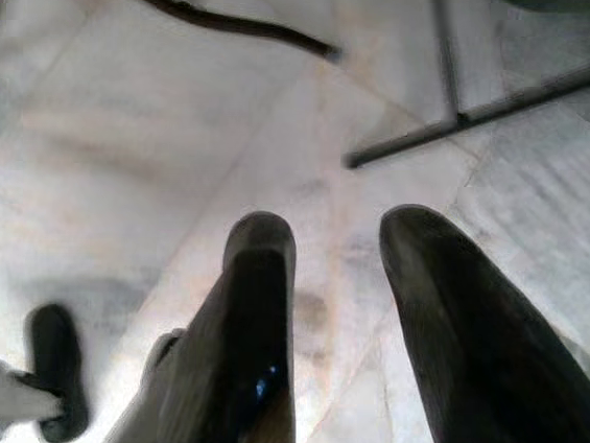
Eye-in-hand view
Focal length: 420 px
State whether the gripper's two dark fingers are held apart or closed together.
The two fingers are held apart, with a gap between their tips.

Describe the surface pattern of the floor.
The floor is pale with marble-like brownish and grey streaks and thin lines between the tiles.

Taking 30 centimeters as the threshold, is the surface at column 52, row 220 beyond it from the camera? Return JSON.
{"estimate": true}

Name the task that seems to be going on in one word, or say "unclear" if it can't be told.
Unclear

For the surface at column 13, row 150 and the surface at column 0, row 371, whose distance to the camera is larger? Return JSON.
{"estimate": "surface at column 13, row 150"}

